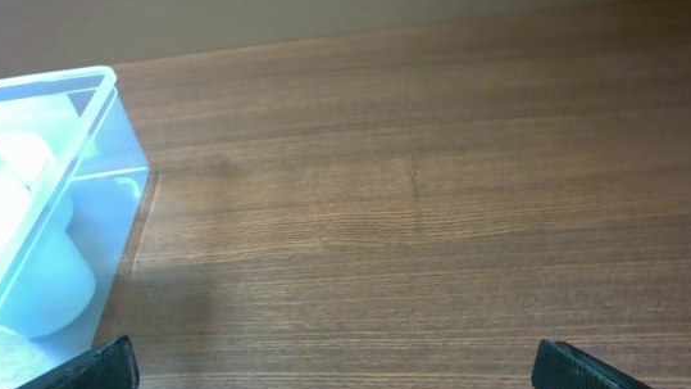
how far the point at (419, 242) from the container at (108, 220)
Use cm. 23.2
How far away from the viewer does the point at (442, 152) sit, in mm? 374
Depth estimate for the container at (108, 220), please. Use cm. 31.0
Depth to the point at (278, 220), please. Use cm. 33.1
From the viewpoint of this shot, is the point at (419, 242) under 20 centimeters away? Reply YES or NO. NO
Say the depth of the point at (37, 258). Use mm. 223
